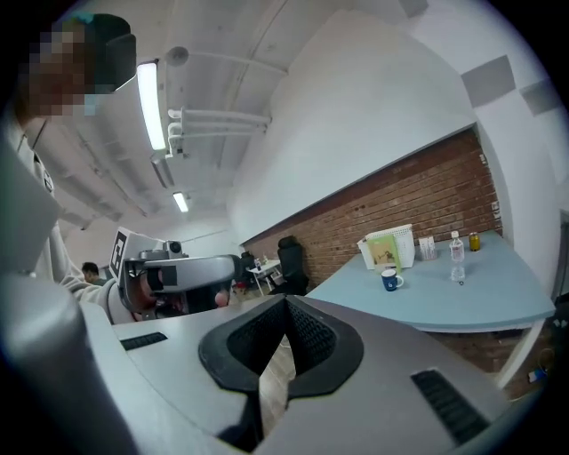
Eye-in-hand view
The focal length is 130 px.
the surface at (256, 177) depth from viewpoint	233.6 cm.
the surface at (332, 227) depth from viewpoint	149.8 cm.
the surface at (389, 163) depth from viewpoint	75.8 cm.
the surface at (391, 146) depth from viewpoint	70.4 cm.
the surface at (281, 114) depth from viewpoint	142.2 cm.
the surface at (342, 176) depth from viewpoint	109.4 cm.
